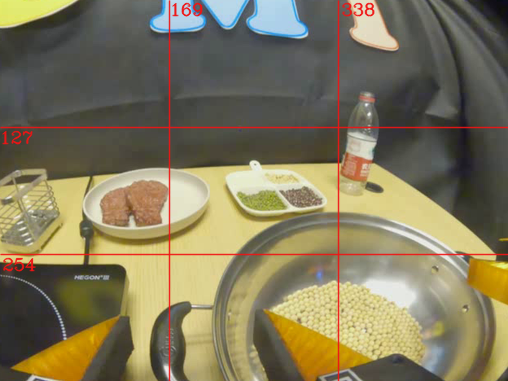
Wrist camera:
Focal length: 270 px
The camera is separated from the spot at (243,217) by 41 cm.
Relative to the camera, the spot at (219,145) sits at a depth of 59 cm.
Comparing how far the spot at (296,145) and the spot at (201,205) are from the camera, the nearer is the spot at (201,205).
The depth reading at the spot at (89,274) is 20 cm.
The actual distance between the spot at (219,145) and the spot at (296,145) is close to 20 cm.
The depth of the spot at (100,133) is 48 cm.
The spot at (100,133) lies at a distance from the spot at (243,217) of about 37 cm.
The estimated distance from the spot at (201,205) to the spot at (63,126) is 38 cm.
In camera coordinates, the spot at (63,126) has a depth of 44 cm.
